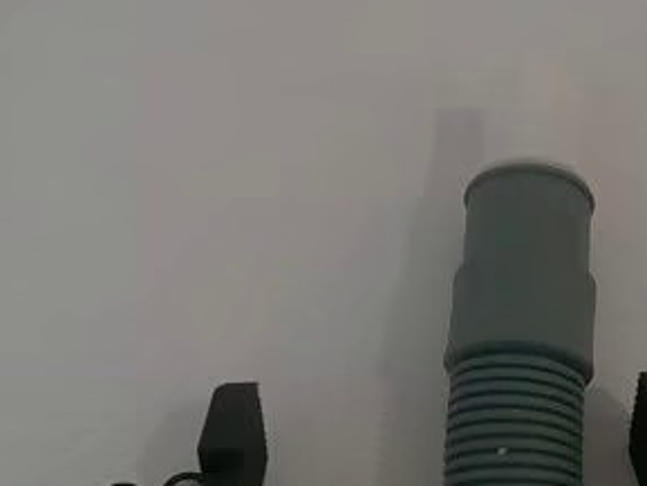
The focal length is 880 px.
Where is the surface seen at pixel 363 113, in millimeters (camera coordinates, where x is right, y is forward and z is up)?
(10, 207, 30)

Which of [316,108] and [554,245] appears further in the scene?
[316,108]

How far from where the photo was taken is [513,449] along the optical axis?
14.7 cm

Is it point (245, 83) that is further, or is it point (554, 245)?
point (245, 83)

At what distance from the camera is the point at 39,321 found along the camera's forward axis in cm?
18.9

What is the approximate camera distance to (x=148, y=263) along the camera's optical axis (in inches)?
7.58

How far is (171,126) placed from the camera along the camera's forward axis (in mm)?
210

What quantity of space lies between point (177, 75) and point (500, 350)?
108mm

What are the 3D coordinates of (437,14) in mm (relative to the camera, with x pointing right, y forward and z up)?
(28, 219, 56)

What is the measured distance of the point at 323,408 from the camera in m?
0.17

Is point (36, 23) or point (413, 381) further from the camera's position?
point (36, 23)

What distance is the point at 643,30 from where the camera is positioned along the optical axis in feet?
0.69

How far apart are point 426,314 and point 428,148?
41mm

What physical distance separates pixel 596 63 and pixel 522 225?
0.07 meters

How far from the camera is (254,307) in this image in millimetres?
186

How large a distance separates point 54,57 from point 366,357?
0.356 ft

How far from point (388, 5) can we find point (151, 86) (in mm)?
61

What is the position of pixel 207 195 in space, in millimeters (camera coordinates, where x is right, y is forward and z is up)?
(-25, 200, 10)

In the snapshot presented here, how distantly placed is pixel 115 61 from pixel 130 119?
18 millimetres

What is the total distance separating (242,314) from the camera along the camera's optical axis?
0.18m

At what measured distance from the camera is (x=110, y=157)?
20.7cm
